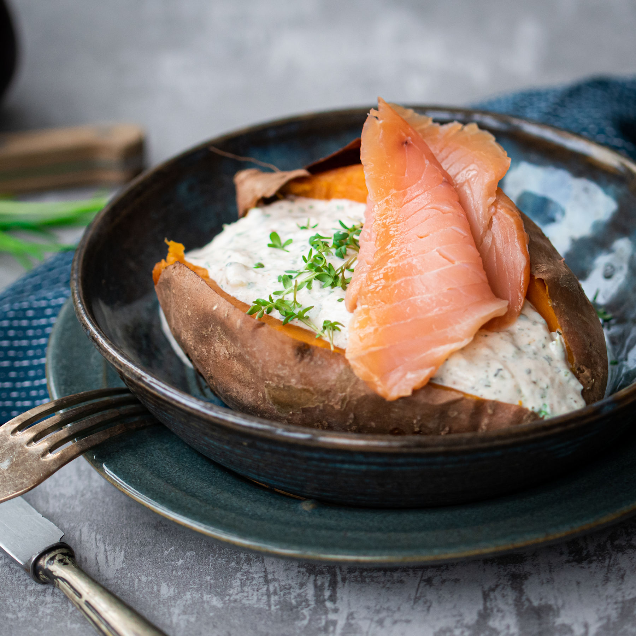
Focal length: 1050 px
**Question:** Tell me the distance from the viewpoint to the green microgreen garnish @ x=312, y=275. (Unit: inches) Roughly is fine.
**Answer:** approx. 13 inches

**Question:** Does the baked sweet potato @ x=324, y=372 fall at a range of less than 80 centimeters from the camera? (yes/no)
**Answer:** yes

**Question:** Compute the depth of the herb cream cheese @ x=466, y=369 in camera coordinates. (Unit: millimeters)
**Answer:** approx. 314 millimeters

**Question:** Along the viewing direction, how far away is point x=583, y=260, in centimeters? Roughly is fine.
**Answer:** approx. 42 centimeters

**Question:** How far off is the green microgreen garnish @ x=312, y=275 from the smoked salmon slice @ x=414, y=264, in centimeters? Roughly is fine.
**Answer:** approx. 4 centimeters

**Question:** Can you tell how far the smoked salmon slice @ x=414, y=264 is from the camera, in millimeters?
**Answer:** approx. 328 millimeters

